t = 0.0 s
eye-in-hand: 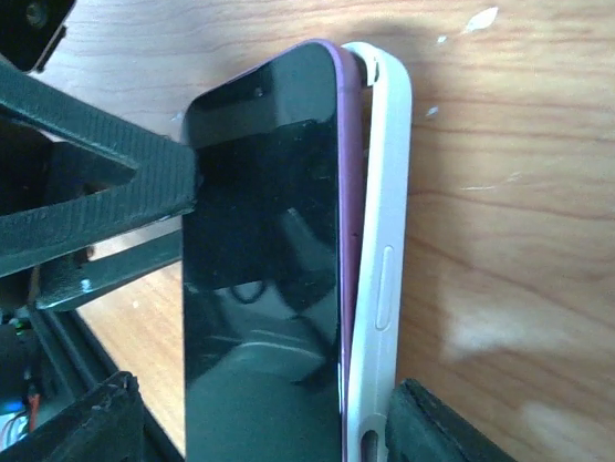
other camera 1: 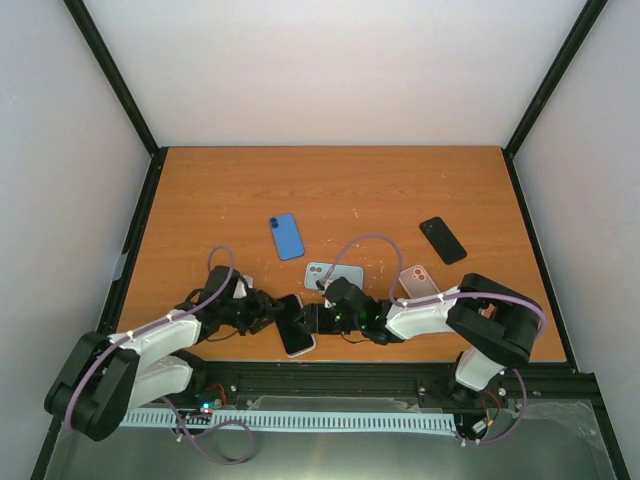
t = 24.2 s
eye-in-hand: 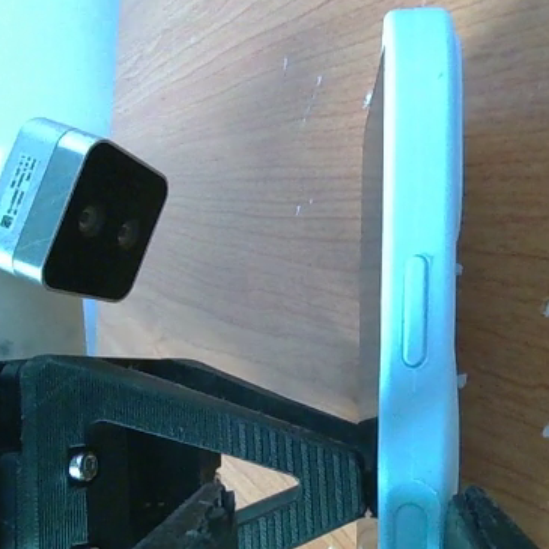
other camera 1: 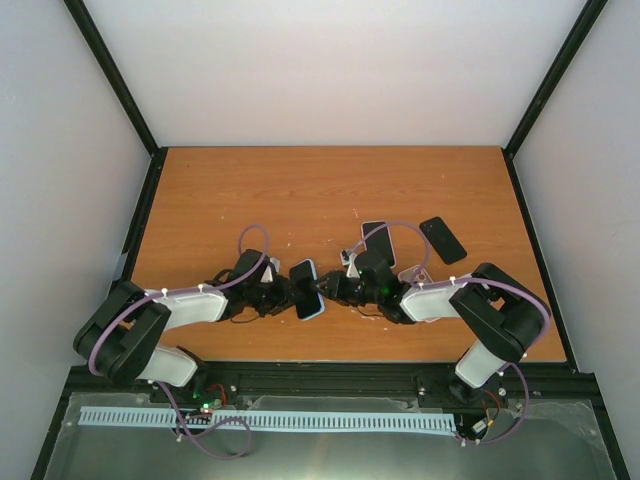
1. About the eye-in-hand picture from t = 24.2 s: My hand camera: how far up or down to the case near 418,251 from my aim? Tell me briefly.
0.039 m up in the wrist view.
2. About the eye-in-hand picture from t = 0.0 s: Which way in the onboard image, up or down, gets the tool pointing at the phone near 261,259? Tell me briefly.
Should be up.
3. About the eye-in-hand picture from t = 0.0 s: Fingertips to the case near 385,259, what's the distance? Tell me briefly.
Approximately 0.039 m.
